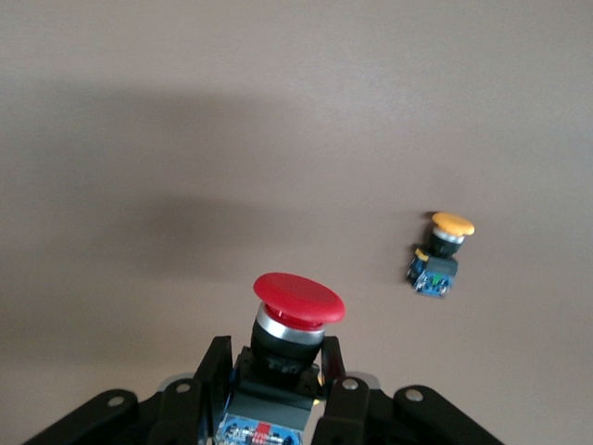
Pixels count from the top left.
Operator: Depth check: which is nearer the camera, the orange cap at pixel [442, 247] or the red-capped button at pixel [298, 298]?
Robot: The red-capped button
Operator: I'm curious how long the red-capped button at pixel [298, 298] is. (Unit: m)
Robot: Approx. 0.038 meters
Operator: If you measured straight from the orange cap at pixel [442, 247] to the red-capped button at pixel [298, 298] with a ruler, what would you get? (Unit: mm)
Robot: Approx. 226 millimeters
